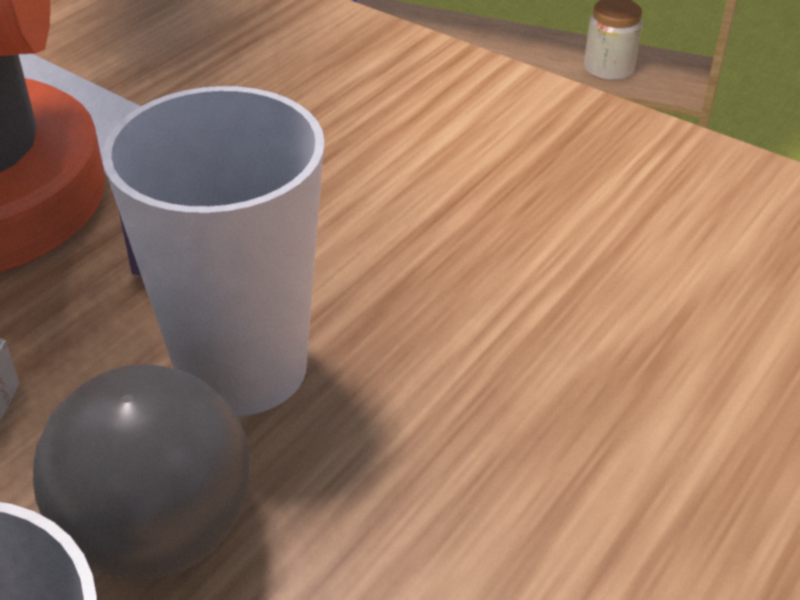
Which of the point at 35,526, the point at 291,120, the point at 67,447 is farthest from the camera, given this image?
the point at 291,120

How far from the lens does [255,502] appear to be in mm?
412

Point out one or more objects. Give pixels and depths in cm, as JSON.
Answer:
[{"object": "cup", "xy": [225, 255], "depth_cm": 37.5}]

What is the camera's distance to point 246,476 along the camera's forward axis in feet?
1.223

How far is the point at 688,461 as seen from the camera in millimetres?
429

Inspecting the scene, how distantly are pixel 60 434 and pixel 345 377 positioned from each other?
13.8cm

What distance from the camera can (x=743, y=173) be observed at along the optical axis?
22.41 inches

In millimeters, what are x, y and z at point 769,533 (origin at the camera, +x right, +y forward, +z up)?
(135, 404, -85)

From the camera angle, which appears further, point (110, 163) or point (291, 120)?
point (291, 120)

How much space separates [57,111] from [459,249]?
208 mm

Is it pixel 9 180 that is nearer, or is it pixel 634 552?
pixel 634 552

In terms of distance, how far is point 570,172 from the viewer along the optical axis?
0.568m

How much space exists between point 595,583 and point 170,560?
0.147 meters

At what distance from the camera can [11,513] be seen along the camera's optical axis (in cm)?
31.5

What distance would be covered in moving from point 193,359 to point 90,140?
161 mm

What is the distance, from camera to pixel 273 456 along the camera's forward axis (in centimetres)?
42.9

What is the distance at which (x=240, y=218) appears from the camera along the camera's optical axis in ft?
1.196

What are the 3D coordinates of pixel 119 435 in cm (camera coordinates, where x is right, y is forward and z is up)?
(-8.8, 34.5, -4.2)
